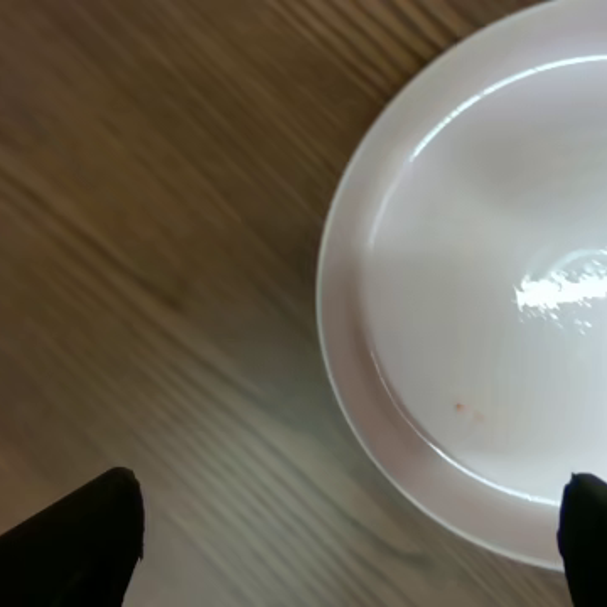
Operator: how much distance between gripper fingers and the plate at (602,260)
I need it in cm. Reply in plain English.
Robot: From the end effector fingertips to the plate it is 15 centimeters.
